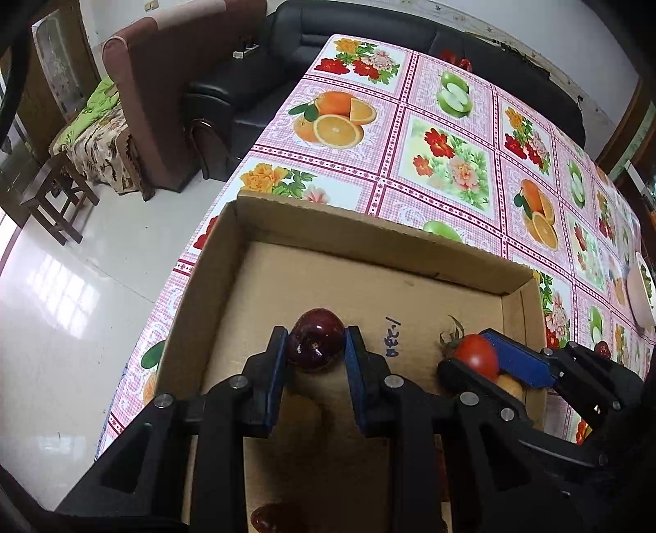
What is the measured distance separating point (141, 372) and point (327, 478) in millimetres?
125

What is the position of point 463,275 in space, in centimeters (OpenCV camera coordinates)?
(9.5, 0.4, 14.2)

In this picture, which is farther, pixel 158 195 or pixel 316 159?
pixel 158 195

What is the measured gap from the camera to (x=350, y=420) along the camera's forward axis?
0.114 meters

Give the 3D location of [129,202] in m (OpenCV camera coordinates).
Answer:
(-1.085, -0.390, 1.150)

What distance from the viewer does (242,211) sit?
13.3 centimetres

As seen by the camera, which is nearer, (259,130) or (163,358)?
(163,358)

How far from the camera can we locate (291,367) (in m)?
0.125

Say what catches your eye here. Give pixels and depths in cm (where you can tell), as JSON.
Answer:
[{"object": "black leather sofa", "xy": [287, 58], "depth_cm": 92.1}, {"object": "cardboard box", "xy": [371, 242], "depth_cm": 13.7}, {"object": "maroon upholstered armchair", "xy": [164, 82], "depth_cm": 68.1}, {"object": "dark wooden stool", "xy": [58, 197]}]

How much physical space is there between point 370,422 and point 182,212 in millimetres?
1298

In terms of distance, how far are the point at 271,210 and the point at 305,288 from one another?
4.8 cm

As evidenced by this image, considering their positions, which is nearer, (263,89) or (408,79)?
(408,79)

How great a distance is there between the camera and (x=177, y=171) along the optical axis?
107.4 cm

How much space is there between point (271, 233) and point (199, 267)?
0.051 meters

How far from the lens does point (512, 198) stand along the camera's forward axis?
0.196 metres

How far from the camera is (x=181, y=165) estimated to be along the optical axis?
1073mm

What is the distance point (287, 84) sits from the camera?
96.4 centimetres

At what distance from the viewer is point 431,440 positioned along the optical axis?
0.162 ft
